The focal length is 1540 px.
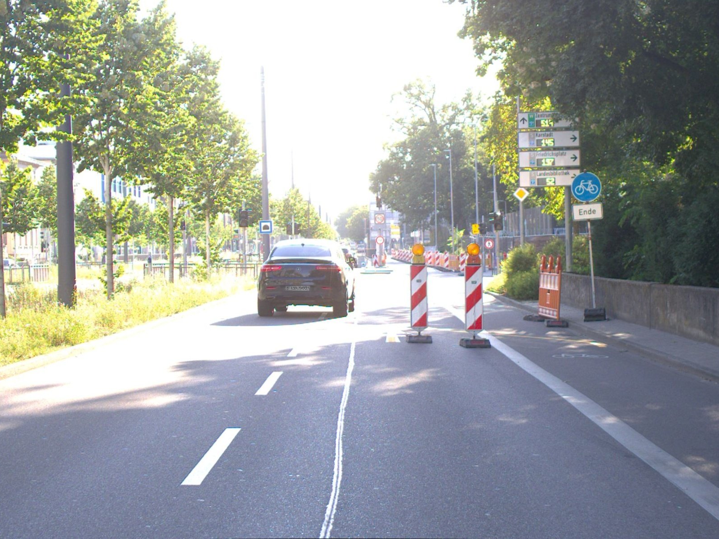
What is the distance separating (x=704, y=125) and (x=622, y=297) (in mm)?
3847

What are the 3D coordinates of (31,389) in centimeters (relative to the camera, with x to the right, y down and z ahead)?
(-359, 131, 1676)

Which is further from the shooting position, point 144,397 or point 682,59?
point 682,59

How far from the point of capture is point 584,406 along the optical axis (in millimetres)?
15152

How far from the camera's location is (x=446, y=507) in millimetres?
9251

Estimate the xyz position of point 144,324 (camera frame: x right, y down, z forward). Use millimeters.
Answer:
(-4135, 1041, 29485)

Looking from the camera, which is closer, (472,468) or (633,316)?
(472,468)

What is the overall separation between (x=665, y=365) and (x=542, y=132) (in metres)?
34.8

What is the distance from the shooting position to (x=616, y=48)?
25990 mm

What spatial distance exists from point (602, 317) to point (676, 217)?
3679mm

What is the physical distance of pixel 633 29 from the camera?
29.6 m

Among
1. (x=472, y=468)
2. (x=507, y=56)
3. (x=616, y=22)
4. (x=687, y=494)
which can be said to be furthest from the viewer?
(x=507, y=56)

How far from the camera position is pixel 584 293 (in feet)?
122

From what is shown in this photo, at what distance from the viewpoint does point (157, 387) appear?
17176 mm

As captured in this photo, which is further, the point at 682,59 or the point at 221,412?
the point at 682,59

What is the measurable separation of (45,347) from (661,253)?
17.0 metres

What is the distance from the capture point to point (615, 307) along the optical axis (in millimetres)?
32437

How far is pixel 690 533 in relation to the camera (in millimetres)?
8384

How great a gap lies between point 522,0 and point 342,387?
11.9 metres

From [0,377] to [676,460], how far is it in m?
8.26

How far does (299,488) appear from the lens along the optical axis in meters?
9.90

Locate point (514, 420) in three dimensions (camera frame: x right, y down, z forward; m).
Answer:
(1.39, 1.35, 13.86)

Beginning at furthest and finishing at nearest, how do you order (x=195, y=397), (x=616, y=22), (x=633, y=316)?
1. (x=633, y=316)
2. (x=616, y=22)
3. (x=195, y=397)
